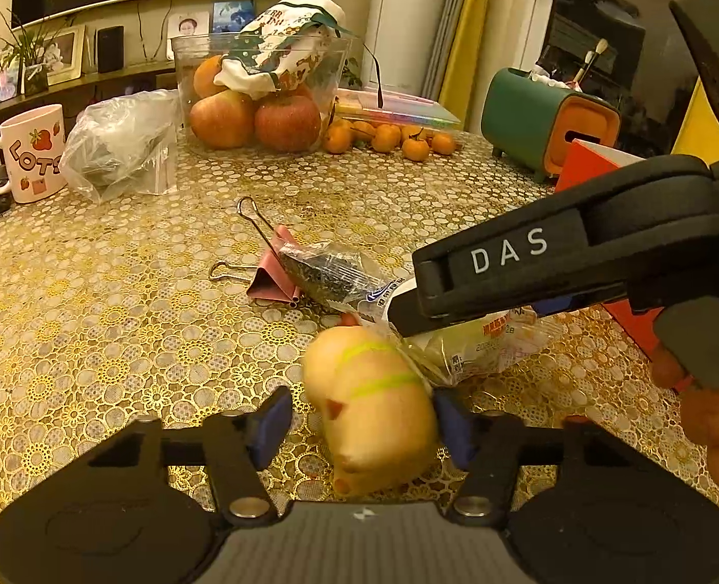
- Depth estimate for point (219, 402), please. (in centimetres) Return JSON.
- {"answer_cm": 17.3}
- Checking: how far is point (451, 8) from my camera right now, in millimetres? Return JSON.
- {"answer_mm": 1233}
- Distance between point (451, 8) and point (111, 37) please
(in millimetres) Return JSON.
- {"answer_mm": 1455}
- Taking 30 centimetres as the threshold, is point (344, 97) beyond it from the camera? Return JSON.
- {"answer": true}
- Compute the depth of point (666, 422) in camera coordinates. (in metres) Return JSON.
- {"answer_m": 0.187}
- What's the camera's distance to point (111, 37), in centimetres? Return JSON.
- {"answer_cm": 112.1}
